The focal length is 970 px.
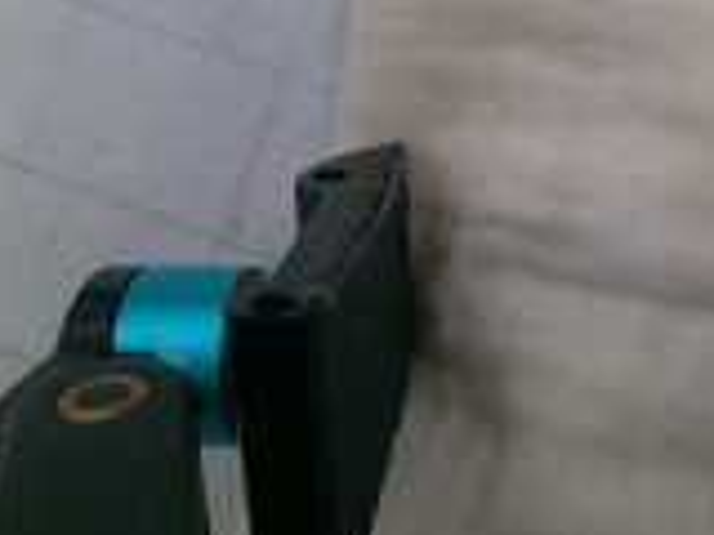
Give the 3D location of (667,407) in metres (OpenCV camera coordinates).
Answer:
(0.027, 0.012, 0.083)

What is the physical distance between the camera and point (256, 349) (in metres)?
0.068

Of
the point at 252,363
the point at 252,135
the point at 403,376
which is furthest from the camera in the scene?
the point at 252,135

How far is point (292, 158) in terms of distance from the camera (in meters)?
0.112

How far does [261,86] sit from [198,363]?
45 mm

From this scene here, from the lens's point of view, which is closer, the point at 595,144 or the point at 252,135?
the point at 595,144

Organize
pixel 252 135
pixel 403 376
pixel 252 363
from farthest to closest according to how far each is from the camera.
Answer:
pixel 252 135
pixel 403 376
pixel 252 363

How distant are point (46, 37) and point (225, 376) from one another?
5.7cm

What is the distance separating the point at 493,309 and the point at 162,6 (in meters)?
0.054

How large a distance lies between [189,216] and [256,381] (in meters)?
0.048

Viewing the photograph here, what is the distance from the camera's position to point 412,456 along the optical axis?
92 mm

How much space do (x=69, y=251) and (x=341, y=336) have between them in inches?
2.13

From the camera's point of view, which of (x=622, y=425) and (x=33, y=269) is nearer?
(x=622, y=425)

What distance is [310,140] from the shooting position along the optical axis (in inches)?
4.36

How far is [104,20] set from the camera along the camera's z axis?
11.4 centimetres

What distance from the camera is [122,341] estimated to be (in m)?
0.078

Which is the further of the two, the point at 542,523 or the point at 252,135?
the point at 252,135

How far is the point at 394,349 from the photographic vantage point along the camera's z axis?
0.283 ft

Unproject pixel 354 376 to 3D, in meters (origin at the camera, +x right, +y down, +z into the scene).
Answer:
(0.000, 0.008, 0.075)

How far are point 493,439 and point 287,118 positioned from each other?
4.5 cm

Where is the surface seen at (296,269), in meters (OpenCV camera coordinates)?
(-0.004, 0.000, 0.073)

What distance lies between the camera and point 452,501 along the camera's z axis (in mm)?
89

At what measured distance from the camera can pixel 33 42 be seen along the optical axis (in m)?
0.115
